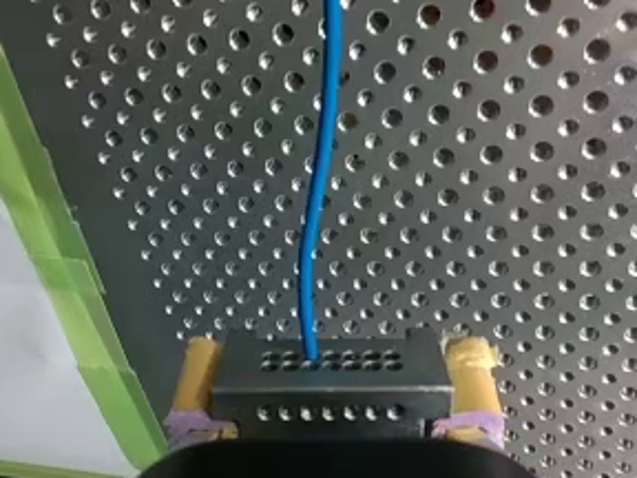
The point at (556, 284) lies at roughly 311 millimeters from the camera.
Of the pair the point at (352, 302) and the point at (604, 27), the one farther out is the point at (352, 302).
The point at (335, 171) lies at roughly 309 millimeters from the camera.
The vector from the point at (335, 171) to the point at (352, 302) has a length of 78 millimeters.
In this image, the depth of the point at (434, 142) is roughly 287 millimeters.
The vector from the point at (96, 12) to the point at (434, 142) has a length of 157 millimeters.
